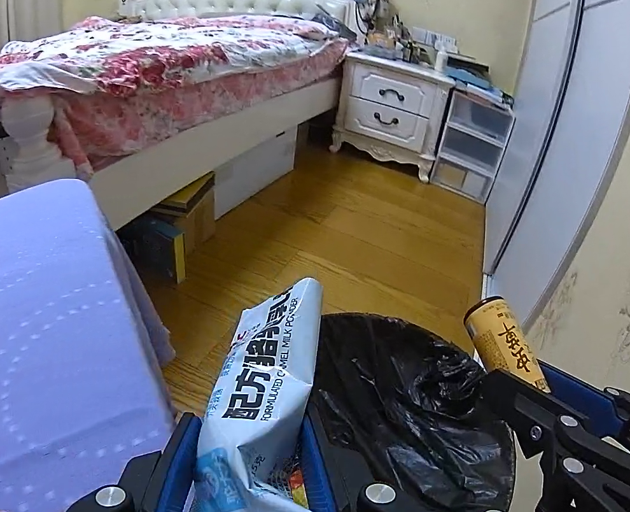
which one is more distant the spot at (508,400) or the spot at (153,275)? Between the spot at (153,275) and the spot at (508,400), the one that lies farther from the camera is the spot at (153,275).
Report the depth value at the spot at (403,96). Along the camera's viewing axis, the spot at (403,96) is 1.76 metres out.
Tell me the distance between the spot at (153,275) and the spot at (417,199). The spot at (417,199) lies at a distance from the spot at (153,275) of about 1.23 metres.
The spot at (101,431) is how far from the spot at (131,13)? The vector from the spot at (131,13) to the spot at (101,431) has a length of 3.18 metres.
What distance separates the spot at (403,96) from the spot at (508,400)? distance from the spot at (403,96) to the spot at (508,400) is roughly 1.86 metres
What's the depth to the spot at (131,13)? The spot at (131,13) is at a depth of 2.32 metres.
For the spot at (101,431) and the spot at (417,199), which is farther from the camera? For the spot at (101,431) versus the spot at (417,199), the deeper object is the spot at (417,199).
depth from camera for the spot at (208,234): The distance between the camera and the spot at (208,234) comes out to 1.23 metres.
